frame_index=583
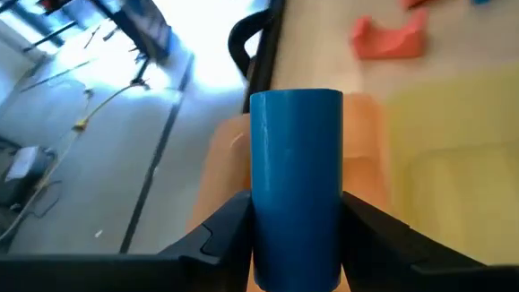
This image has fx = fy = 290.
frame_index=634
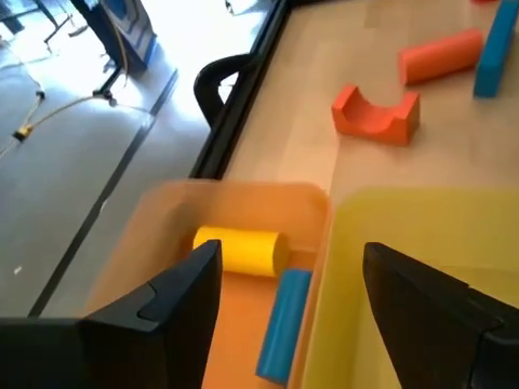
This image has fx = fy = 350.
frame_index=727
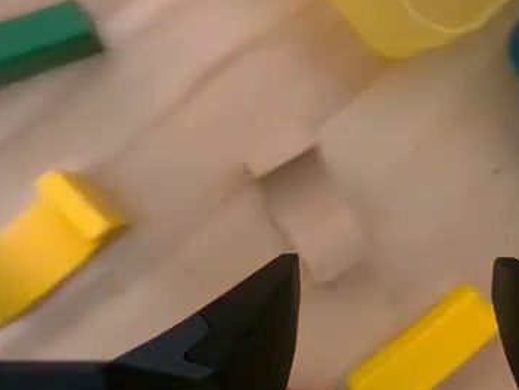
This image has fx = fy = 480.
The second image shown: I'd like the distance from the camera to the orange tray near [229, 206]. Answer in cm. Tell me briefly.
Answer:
Its depth is about 23.2 cm.
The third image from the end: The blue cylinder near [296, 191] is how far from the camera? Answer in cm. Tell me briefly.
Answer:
Looks like 7.7 cm.
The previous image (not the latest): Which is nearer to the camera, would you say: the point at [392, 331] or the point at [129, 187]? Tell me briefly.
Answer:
The point at [392, 331].
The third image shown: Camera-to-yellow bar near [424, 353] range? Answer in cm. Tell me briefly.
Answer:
20.8 cm, roughly.
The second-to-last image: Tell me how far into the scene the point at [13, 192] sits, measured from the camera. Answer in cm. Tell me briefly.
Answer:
About 203.1 cm.
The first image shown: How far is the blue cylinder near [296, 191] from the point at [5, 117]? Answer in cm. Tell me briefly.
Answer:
Approximately 466.5 cm.
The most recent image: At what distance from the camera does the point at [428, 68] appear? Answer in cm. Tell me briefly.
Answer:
I'd estimate 22.6 cm.
